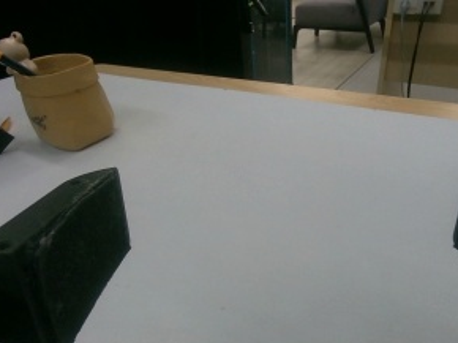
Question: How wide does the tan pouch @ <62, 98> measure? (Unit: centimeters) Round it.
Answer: 7 cm

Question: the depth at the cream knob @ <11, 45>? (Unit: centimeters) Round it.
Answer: 31 cm

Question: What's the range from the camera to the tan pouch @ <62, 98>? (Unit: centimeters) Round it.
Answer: 32 cm

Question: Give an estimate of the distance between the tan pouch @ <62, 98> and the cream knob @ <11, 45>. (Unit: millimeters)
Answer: 64 mm

